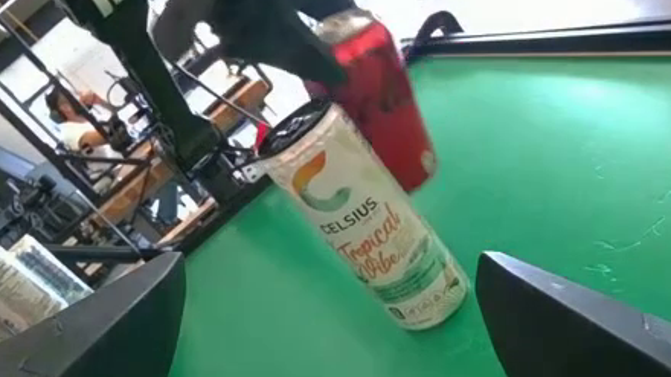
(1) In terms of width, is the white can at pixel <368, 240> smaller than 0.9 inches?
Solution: No
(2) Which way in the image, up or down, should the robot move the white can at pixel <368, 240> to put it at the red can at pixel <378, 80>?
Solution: Up
